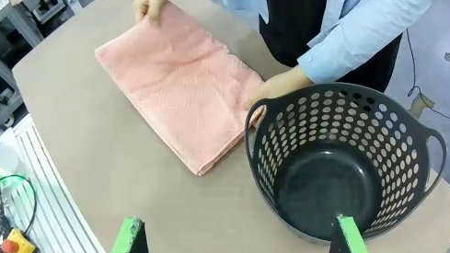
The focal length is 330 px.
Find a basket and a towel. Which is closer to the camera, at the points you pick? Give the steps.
Basket: pixel (347, 166), depth ≈ 60.8 cm
Towel: pixel (179, 81), depth ≈ 73.9 cm
Compare the depths: 60.8 < 73.9
Closer: basket
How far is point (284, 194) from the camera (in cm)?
61.3
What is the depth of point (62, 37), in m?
0.94
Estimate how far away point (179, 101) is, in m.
0.72
